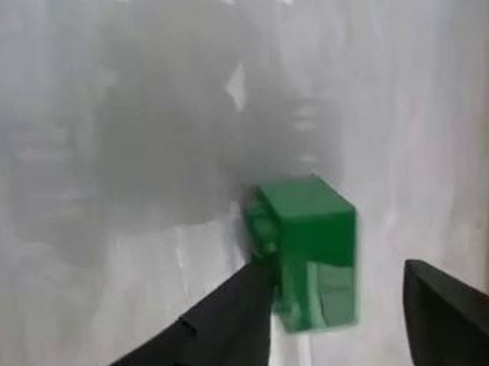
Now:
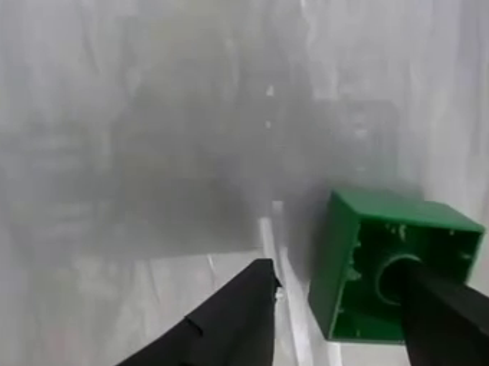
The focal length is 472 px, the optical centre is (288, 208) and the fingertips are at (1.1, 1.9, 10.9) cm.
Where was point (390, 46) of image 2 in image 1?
[359, 58]
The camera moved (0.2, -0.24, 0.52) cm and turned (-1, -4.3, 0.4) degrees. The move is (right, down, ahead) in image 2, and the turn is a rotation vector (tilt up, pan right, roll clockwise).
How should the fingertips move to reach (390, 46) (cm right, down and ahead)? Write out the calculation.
Match in image 1: (359, 58)
Lens distortion: small
With the camera's turn undone = (359, 58) rotated by (1, 4.3, -0.4) degrees = (395, 46)
Disparity in x = 395 - 390 = 5 px, too small to triangulate
Depth by eye ~ 11.8 cm
Right of the camera = (x - centre x) * depth / focal length = (390 - 288) * 11.8 / 472 = 2.6 cm
Down from the camera = (y - centre y) * depth / focal length = (46 - 208) * 11.8 / 472 = -4.1 cm
From the fingertips = (right, down, depth) - fingertips = (2.6, -4.1, 11.8) - (1.1, 1.9, 10.9) = (1.5, -6.0, 0.9) cm
Between the fingers? no
